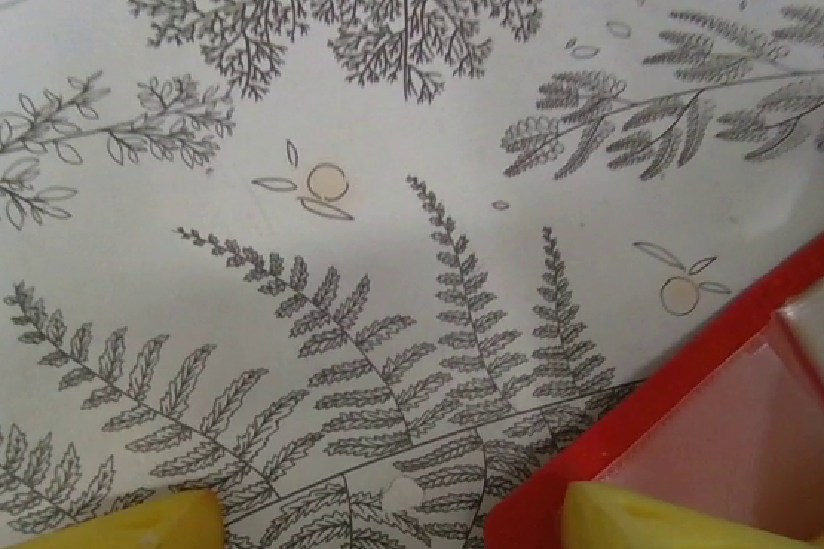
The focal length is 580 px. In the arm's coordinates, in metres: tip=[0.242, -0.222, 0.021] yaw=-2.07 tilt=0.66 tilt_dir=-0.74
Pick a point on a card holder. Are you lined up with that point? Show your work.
Card holder: pixel (734, 436)
Where the gripper would land if lowered straight down: (385, 507)
Gap right in the image ≈ 0.067 m
Gap up in the image ≈ 0.010 m
Image right, in the arm's axes = (cos(yaw), sin(yaw)) = (cos(-2.07), sin(-2.07)) = (-0.479, -0.878)
Image up, in the arm's axes = (-sin(yaw), cos(yaw)) = (0.878, -0.479)
Move = gap right · image right + gap up · image up = 0.067 · (-0.479, -0.878) + 0.010 · (0.878, -0.479) = (-0.023, -0.064) m
New position = tip + move = (0.242, -0.222) + (-0.023, -0.064) = (0.219, -0.286) m
Distance to move = √((-0.023)² + (-0.064)²) = 0.068 m
Lined up (within 0.02 m)? 0.068 ≥ 0.02, so no
